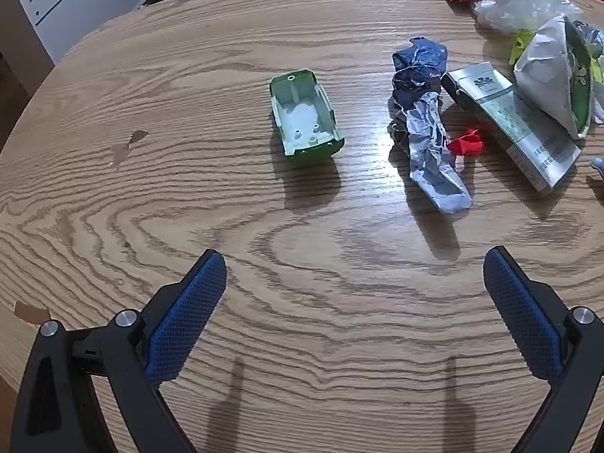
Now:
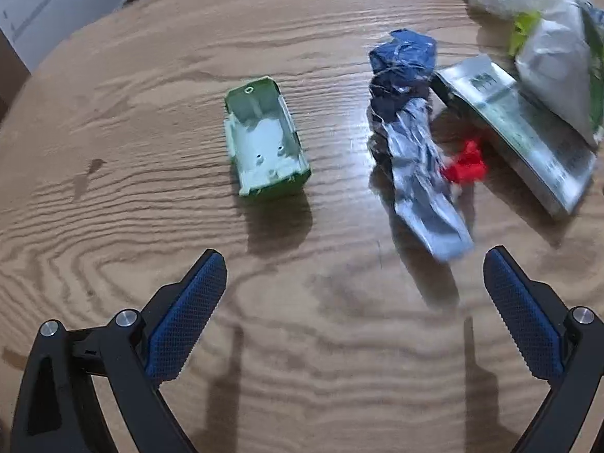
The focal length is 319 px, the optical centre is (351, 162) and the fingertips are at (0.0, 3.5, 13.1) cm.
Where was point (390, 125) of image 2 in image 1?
[408, 111]
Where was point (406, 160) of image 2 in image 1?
[421, 137]
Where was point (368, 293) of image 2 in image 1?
[384, 245]
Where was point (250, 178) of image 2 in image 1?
[291, 146]
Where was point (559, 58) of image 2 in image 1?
[547, 64]
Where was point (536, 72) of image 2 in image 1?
[528, 76]
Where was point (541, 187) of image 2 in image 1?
[530, 168]
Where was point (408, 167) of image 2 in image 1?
[422, 142]
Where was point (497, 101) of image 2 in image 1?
[496, 99]
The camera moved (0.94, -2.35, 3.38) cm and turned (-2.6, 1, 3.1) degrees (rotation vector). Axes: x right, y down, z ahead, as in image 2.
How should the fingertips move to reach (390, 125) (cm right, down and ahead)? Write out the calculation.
Same point in image 1: (408, 111)
Lens distortion: small
With the camera's turn undone = (408, 111) rotated by (2.6, -1, -3.1) degrees = (399, 93)
Parallax in y = 93 − 125 = -32 px
Pixels from centre = 93 − 162 = -69 px
Depth = (focal length × move down − pixels from centre × move ahead) ÷ parallax = (319 × (-2.35) − (-69) × 3.38) ÷ (-32) = (-749.65 − (-233.22)) ÷ (-32) = -516.43 ÷ (-32) = 16.1 cm
Right of the camera = (x − centre x) × depth ÷ focal length = (390 − 351) × 16.1 ÷ 319 = 2.0 cm
Down from the camera = (y − centre y) × depth ÷ focal length = (125 − 162) × 16.1 ÷ 319 = -1.9 cm
Offset = (right, down, depth) − fingertips = (2.0, -1.9, 16.1) − (0.0, 3.5, 13.1) = (2.0, -5.4, 3.0) cm
Between the fingers? no
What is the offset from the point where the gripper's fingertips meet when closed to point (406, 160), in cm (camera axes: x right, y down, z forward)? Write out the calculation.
Same point in image 1: (421, 137)
Lens distortion: small
With the camera's turn undone = (421, 137) rotated by (2.6, -1, -3.1) degrees = (414, 119)
Parallax in y = 119 − 160 = -41 px
Pixels from centre = 119 − 162 = -43 px
Depth = (focal length × move down − pixels from centre × move ahead) ÷ parallax = (319 × (-2.35) − (-43) × 3.38) ÷ (-41) = (-749.65 − (-145.34)) ÷ (-41) = -604.31 ÷ (-41) = 14.7 cm
Right of the camera = (x − centre x) × depth ÷ focal length = (406 − 351) × 14.7 ÷ 319 = 2.5 cm
Down from the camera = (y − centre y) × depth ÷ focal length = (160 − 162) × 14.7 ÷ 319 = -0.1 cm
Offset = (right, down, depth) − fingertips = (2.5, -0.1, 14.7) − (0.0, 3.5, 13.1) = (2.5, -3.6, 1.6) cm
Between the fingers? no
